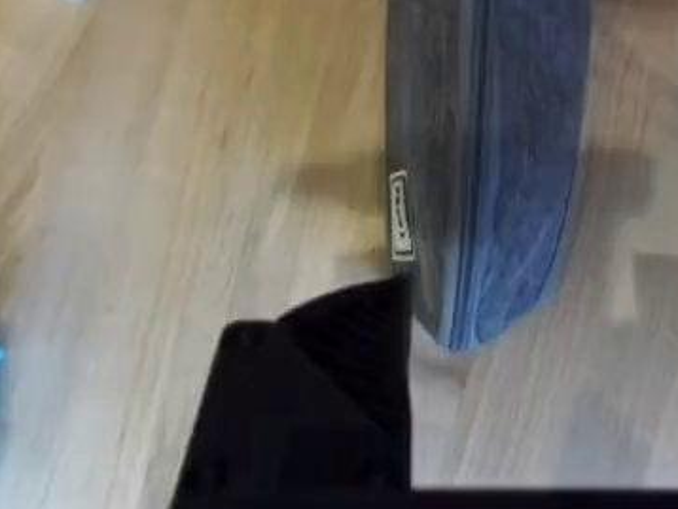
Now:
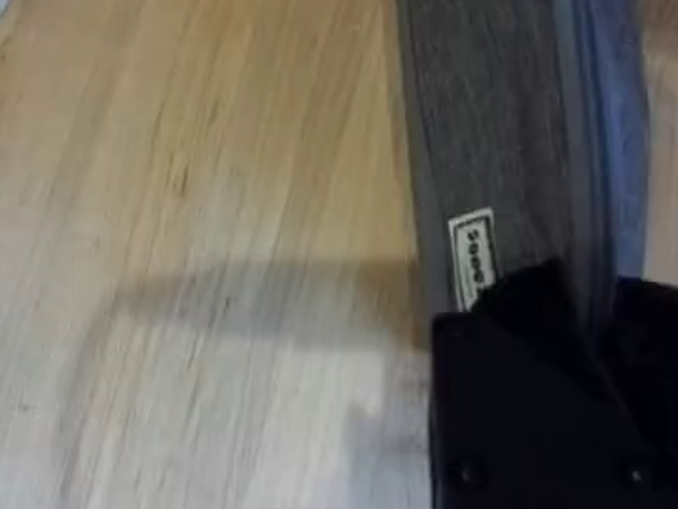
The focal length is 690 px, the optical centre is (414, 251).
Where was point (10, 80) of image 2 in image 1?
[93, 52]
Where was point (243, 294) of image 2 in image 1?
[269, 229]
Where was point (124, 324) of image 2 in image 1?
[179, 250]
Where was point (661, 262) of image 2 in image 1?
[617, 216]
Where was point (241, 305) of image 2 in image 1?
[268, 238]
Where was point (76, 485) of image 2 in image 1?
[147, 367]
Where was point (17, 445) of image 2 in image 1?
[106, 335]
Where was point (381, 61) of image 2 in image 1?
[385, 36]
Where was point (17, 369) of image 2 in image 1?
[104, 279]
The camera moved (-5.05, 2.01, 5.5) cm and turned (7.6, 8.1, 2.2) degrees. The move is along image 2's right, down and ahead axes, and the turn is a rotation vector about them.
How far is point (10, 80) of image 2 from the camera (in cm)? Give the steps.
Same point in image 1: (93, 52)
Lens distortion: small
Without the rotation = (93, 52) rotated by (-7.6, -8.1, -2.2) degrees = (-29, 151)
Shift in y = 151 - 80 = 71 px
Pixels from centre = 151 - 251 = -100 px
Depth = (focal length · move down - pixels from centre · move ahead) / shift = (690 · 2.01 - (-100) · 5.5) / 71 = (1386.9 - (-550)) / 71 = 1936.9 / 71 = 27.3 cm
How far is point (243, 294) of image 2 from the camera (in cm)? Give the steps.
Same point in image 1: (269, 229)
Lens distortion: small
Without the rotation = (269, 229) rotated by (-7.6, -8.1, -2.2) degrees = (163, 330)
Shift in x = 163 - 243 = -80 px
Pixels from centre = 163 - 414 = -251 px
Depth = (focal length · move right - pixels from centre · move ahead) / shift = (690 · (-5.05) - (-251) · 5.5) / (-80) = (-3484.5 - (-1380.5)) / (-80) = -2104 / (-80) = 26.3 cm
